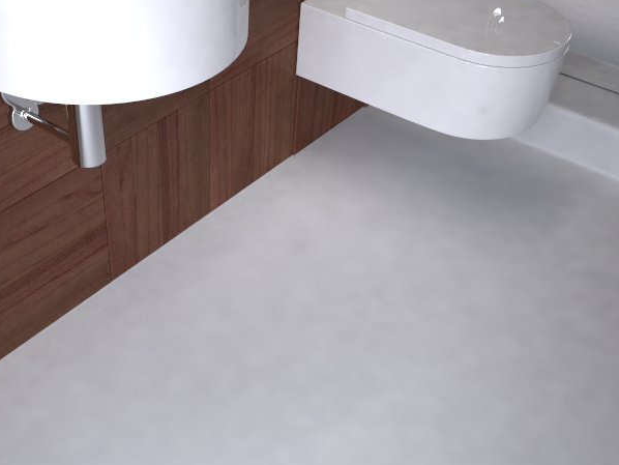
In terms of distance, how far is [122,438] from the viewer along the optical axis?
159 centimetres

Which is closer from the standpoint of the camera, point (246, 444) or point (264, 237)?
point (246, 444)

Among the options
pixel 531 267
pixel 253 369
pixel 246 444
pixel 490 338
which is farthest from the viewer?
pixel 531 267

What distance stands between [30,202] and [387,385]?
74 cm

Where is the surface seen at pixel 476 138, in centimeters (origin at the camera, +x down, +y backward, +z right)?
(-20, -199, 35)

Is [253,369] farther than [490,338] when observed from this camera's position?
No

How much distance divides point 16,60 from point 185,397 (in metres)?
0.79

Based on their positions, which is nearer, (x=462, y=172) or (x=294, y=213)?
(x=294, y=213)

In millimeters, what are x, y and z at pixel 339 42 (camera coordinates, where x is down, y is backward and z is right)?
(-415, -2043, 63)

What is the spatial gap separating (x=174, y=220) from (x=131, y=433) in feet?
1.83

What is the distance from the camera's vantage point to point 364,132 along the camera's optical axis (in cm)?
243

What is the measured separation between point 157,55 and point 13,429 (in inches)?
31.9

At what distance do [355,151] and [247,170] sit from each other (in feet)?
1.06

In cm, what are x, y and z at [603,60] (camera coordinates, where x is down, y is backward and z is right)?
(-43, -238, 74)

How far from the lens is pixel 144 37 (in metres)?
1.08

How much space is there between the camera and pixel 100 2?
1.04 m

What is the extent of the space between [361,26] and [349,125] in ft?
1.60

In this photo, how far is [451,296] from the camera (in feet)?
6.38

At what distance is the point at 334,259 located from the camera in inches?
79.3

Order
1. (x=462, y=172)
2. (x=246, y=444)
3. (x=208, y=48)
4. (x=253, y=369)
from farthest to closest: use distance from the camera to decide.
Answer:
(x=462, y=172) → (x=253, y=369) → (x=246, y=444) → (x=208, y=48)

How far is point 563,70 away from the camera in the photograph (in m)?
2.46

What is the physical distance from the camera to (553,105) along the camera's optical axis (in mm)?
2349

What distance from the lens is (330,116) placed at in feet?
7.85
